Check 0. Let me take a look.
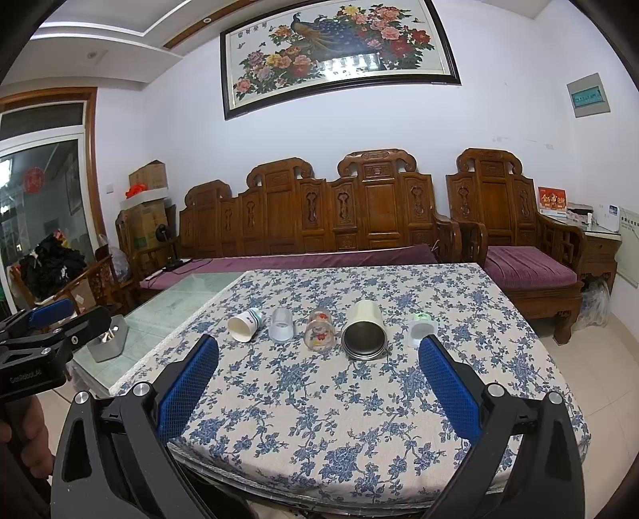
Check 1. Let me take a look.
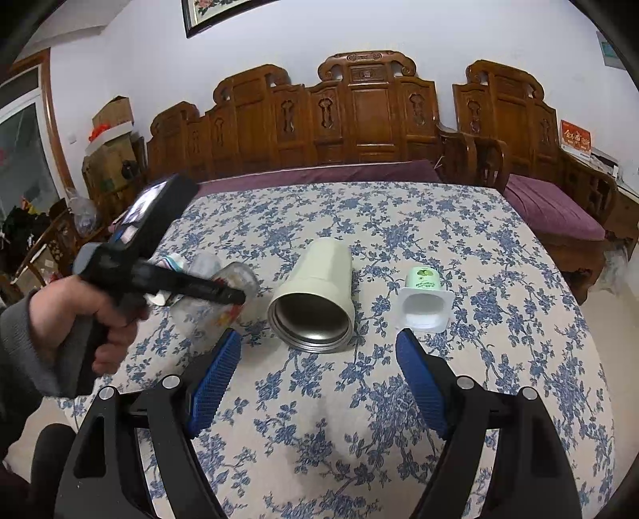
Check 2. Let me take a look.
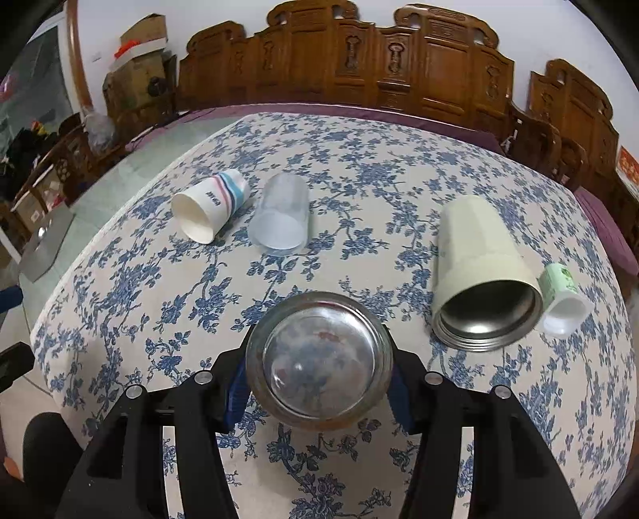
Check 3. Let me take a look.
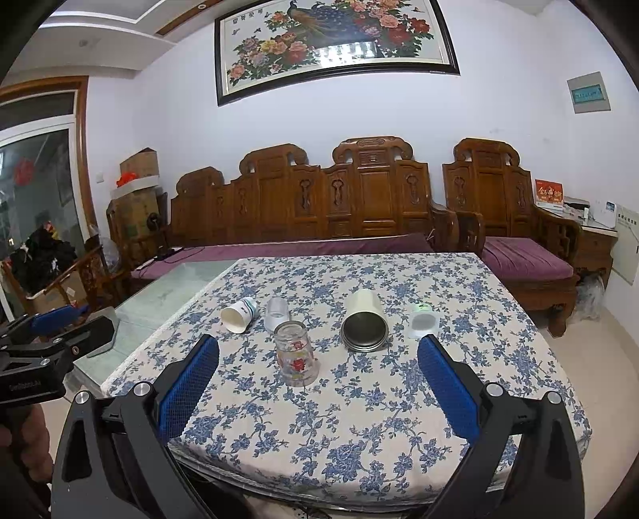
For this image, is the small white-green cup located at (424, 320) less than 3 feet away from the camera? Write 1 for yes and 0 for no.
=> 1
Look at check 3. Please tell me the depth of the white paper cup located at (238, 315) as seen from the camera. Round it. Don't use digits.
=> two feet
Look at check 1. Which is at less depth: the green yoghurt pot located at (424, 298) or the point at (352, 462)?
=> the point at (352, 462)
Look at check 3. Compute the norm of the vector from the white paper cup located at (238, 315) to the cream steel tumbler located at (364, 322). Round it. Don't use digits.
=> one foot
